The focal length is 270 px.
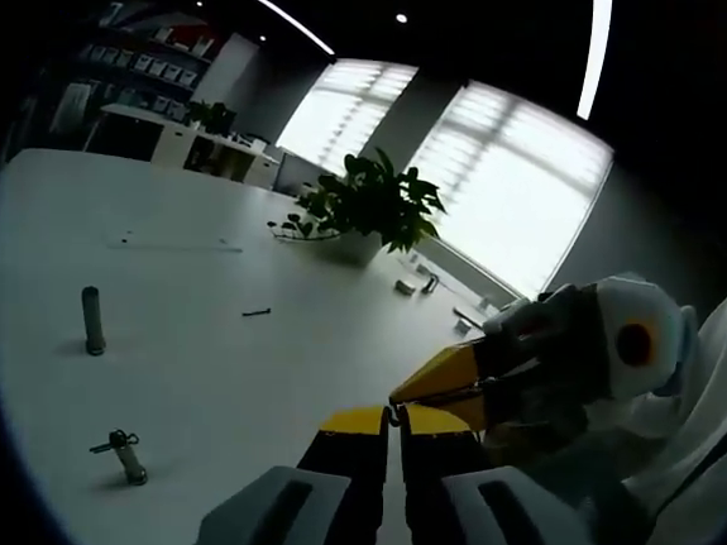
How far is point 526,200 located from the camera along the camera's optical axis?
1.995 metres

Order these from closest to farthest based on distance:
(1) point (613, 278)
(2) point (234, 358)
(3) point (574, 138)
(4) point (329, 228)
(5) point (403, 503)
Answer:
(1) point (613, 278), (5) point (403, 503), (2) point (234, 358), (4) point (329, 228), (3) point (574, 138)

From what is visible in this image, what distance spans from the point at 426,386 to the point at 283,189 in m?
1.644

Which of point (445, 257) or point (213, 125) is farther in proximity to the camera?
point (213, 125)

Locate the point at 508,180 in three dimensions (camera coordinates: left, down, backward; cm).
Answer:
(-129.9, -86.7, -207.4)

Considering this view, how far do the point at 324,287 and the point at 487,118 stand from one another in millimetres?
2600

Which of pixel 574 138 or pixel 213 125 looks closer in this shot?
pixel 574 138

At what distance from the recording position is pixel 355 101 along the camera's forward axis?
3.059 metres

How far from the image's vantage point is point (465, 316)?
0.984 m

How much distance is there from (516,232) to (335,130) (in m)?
2.564

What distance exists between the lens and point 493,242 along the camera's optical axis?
7.076 ft

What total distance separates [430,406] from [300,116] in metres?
4.403

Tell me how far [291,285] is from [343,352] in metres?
0.180

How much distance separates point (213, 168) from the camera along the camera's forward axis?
129.58 inches

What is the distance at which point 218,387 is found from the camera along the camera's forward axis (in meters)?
0.224

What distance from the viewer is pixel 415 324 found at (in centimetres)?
66.2

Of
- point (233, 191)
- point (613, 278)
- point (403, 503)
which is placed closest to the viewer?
point (613, 278)

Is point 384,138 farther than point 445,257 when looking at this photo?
Yes

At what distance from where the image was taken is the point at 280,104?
386.1 cm

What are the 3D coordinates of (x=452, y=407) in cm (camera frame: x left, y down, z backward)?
(-4.4, 6.9, -11.8)

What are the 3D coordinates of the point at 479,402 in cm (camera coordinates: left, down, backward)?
(-6.0, 6.8, -11.8)

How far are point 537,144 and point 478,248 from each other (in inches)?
47.64

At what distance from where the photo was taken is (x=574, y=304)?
127 mm
